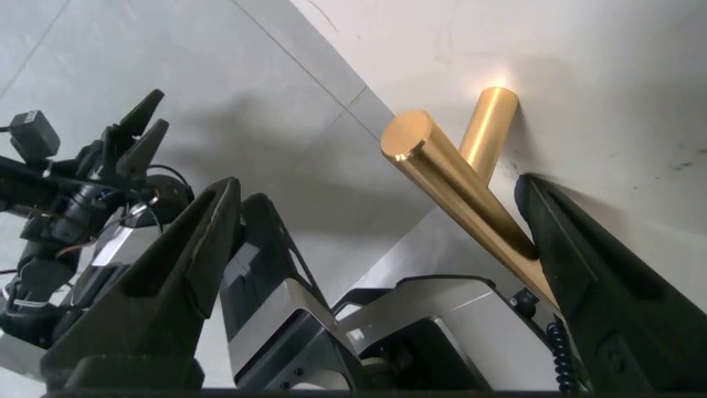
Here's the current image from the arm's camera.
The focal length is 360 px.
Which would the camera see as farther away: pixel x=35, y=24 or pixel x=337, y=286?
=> pixel x=337, y=286
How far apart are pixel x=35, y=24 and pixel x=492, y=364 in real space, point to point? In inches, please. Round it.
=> 32
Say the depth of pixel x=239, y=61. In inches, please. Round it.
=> 23
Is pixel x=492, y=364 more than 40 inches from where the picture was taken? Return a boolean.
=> False
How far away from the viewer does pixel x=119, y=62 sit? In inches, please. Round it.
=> 22
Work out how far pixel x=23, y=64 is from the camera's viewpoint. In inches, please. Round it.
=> 21
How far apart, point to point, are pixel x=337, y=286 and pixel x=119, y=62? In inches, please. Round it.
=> 28
